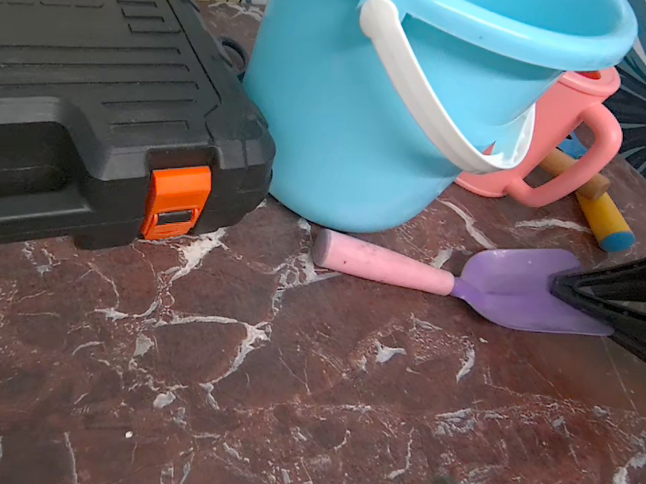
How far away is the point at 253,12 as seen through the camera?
1.843 ft

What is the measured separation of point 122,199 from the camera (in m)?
0.26

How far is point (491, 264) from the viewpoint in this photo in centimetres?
43.2

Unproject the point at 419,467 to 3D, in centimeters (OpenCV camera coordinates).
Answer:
(5.0, 12.2, 32.4)

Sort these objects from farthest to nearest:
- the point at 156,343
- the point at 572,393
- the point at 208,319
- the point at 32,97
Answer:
1. the point at 572,393
2. the point at 208,319
3. the point at 156,343
4. the point at 32,97

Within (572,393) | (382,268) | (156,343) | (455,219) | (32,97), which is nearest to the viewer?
(32,97)

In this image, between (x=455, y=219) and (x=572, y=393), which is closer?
(x=572, y=393)

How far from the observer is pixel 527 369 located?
415 mm

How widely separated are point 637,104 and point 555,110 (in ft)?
1.19

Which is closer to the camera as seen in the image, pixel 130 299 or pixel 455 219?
pixel 130 299

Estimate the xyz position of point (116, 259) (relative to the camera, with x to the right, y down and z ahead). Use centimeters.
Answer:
(-13.0, 1.1, 29.7)

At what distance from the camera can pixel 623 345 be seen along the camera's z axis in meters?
0.41

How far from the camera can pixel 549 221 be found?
548 millimetres

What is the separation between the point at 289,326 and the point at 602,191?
1.192ft

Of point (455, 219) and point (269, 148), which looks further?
point (455, 219)

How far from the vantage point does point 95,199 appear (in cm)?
24.8

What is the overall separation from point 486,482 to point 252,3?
520mm

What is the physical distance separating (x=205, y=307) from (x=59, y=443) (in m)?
0.12

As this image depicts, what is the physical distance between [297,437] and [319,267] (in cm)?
12.0

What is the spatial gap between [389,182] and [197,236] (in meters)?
0.13

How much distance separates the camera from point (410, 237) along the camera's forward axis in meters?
0.44

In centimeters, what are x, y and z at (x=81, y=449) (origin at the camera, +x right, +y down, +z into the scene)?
(-11.9, 9.8, 23.0)

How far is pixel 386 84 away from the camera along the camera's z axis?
0.29 metres
